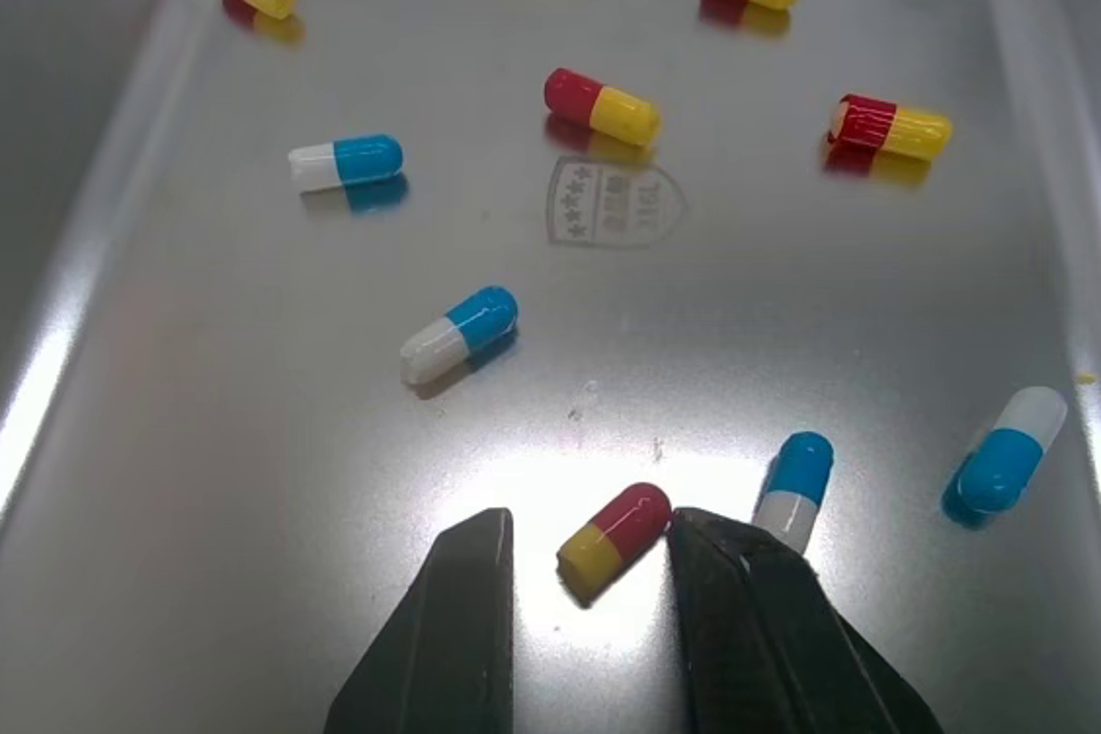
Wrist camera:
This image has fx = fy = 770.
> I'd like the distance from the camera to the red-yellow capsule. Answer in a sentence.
Measured from the camera, the red-yellow capsule is 100mm away.
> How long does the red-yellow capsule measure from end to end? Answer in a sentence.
A ruler laid along the red-yellow capsule would read about 18mm.
